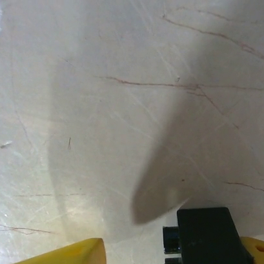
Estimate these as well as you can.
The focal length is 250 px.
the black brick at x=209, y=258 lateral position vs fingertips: 11 mm to the right.
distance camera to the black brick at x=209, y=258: 71 mm.
